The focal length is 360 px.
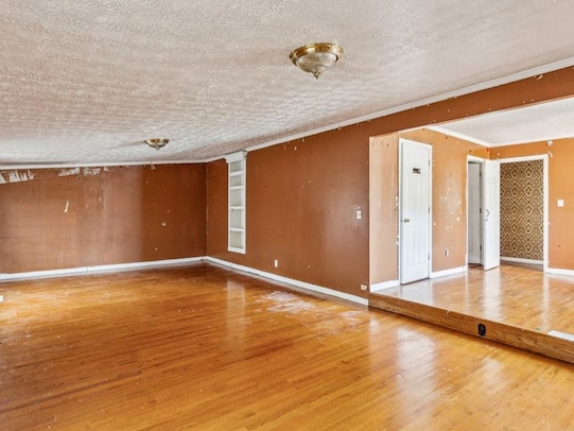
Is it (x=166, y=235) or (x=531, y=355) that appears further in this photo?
(x=166, y=235)

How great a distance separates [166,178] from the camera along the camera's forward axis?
26.6 feet

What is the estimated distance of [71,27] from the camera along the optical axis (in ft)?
6.18

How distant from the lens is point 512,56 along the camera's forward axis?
8.20 ft

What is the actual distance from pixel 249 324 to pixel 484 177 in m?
5.14

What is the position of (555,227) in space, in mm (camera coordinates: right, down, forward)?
(4579, 208, 6026)

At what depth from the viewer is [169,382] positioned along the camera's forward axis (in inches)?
105

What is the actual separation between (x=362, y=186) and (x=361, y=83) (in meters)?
1.83

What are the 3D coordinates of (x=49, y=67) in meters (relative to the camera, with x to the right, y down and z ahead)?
(-1.55, -0.97, 2.41)

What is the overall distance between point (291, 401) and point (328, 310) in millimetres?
2051

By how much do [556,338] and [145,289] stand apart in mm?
5229

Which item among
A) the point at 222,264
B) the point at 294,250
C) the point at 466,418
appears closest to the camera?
the point at 466,418

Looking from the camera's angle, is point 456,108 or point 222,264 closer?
point 456,108

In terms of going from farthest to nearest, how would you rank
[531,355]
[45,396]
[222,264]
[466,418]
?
[222,264] > [531,355] > [45,396] > [466,418]

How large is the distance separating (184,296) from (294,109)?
3.06 m

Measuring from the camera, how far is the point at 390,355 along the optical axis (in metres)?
3.04

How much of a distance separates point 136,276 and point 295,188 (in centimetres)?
345

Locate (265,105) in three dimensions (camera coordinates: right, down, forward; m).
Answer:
(-0.21, -1.10, 3.61)

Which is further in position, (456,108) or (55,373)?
(456,108)

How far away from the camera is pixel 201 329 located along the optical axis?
12.4 ft

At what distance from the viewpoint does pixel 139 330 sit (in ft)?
12.4

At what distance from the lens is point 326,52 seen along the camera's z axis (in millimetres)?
2245

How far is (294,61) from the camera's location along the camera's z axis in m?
2.39
